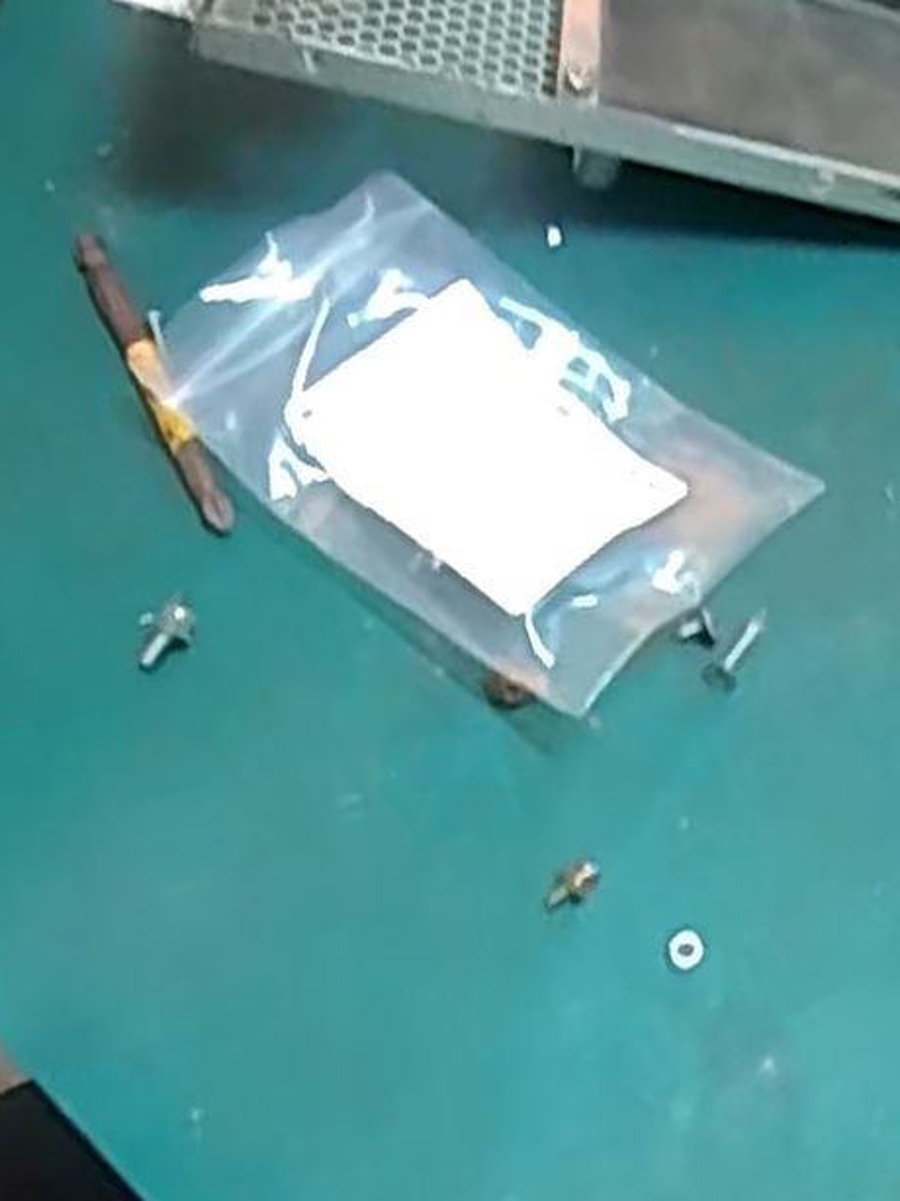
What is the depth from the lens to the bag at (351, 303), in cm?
30.1
